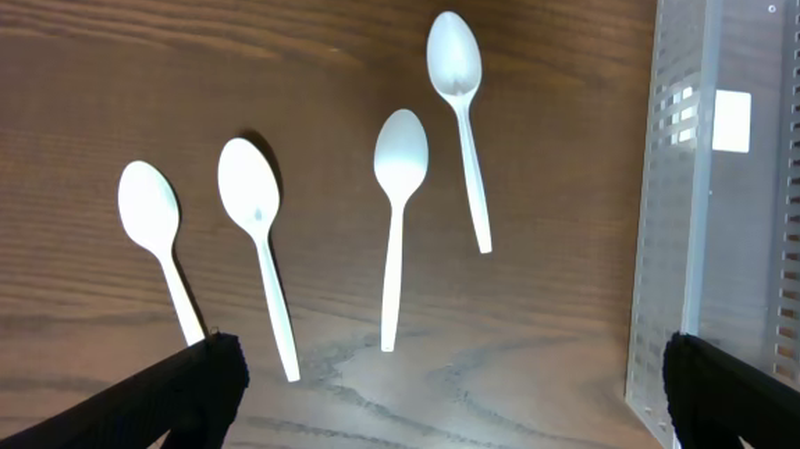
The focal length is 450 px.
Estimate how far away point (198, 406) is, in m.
0.08
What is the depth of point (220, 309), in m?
0.31
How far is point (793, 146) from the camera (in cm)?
32.6
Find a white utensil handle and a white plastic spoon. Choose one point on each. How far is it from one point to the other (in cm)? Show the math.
White utensil handle: pixel (283, 331), depth ≈ 30.9 cm
White plastic spoon: pixel (400, 152), depth ≈ 31.5 cm
Offset in the image plane ≈ 14.7 cm
Depth offset = 31.5 - 30.9 = 0.6 cm
Straight-line distance = √(offset in the image plane² + depth offset²) = √(14.7² + 0.6²) = 14.7 cm
